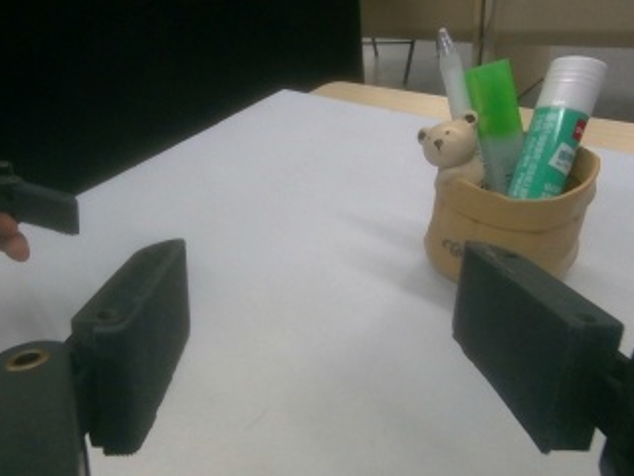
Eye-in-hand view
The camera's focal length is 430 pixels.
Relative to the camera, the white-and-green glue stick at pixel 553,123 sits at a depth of 23 cm.
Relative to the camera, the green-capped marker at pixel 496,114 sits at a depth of 25 cm.
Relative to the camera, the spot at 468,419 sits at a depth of 21 cm.
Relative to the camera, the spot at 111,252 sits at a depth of 37 cm.
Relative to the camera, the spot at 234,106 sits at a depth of 111 cm.
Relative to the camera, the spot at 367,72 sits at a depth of 246 cm.
